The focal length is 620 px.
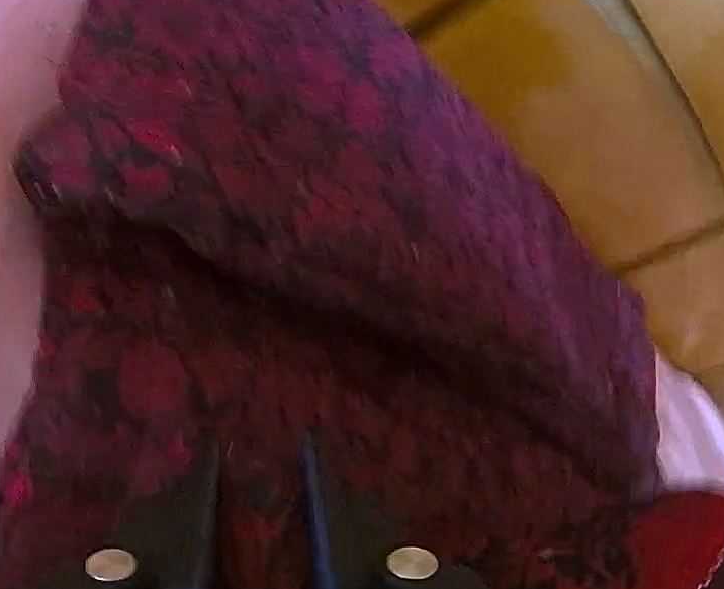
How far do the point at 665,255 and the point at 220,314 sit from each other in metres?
0.589

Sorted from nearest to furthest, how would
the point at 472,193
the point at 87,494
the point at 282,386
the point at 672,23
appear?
1. the point at 87,494
2. the point at 282,386
3. the point at 472,193
4. the point at 672,23

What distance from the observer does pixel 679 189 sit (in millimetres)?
535

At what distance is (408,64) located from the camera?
0.236 m

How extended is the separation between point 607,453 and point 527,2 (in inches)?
11.27

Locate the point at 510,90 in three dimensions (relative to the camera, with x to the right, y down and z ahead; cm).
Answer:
(11.5, -15.2, 44.6)

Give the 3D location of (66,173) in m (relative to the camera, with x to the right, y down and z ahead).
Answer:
(-0.068, -0.028, 0.131)

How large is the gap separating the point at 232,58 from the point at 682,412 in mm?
726

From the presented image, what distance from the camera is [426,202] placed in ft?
0.694

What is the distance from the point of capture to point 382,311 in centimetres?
19.2

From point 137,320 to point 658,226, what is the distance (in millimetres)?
567

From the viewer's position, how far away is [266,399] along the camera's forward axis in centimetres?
16.8

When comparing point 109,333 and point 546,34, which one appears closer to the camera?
point 109,333

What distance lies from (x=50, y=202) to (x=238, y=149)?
2.03 inches

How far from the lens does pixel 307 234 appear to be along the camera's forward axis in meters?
0.167

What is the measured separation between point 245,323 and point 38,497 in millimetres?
76

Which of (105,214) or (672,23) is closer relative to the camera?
(105,214)

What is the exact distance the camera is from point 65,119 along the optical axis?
0.136 m

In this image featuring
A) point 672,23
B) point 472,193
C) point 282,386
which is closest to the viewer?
point 282,386

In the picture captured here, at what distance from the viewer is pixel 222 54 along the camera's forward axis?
0.555ft

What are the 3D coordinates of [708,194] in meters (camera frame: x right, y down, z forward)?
(0.344, -0.095, 0.540)

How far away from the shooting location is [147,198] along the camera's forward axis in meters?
0.140
